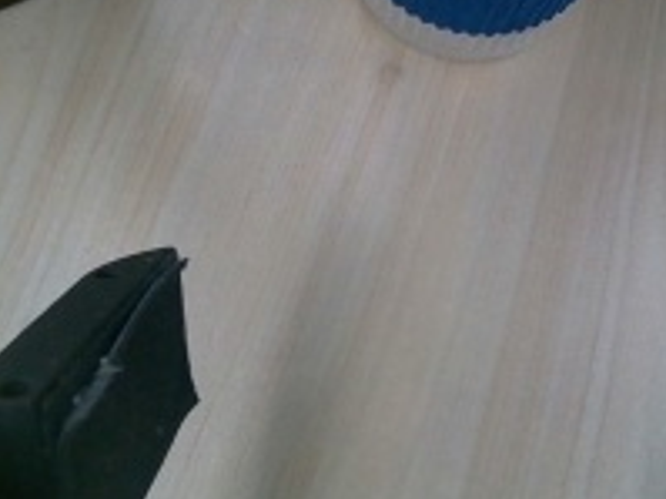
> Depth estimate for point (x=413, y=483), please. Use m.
0.154 metres.
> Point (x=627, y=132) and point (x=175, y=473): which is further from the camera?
Point (x=627, y=132).
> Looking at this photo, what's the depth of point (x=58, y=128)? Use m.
0.169 metres.
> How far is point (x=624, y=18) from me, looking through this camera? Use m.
0.185 metres.
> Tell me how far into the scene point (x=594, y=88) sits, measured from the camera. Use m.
0.179 metres.
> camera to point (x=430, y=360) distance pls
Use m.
0.160 metres.
